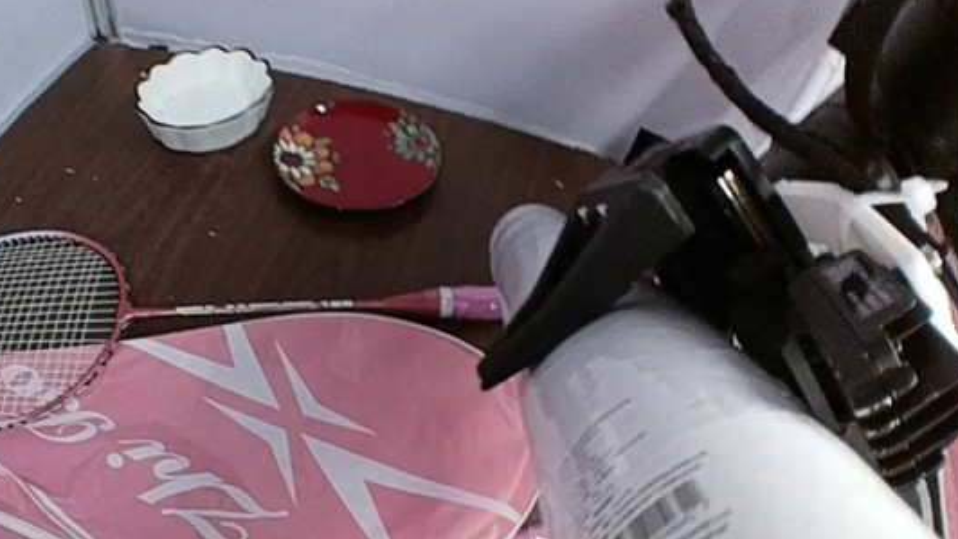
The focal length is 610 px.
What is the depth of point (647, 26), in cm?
52.0
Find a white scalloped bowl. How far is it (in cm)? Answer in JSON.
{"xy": [204, 96], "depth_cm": 55.6}
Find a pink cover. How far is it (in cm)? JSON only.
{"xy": [191, 447], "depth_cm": 38.5}
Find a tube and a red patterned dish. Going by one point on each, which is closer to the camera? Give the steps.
Tube: at (677, 502), depth ≈ 8.3 cm
Red patterned dish: at (355, 154), depth ≈ 55.2 cm
Comparison: 8.3 < 55.2
Answer: tube
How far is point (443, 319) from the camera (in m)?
0.465
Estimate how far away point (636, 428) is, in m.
0.105
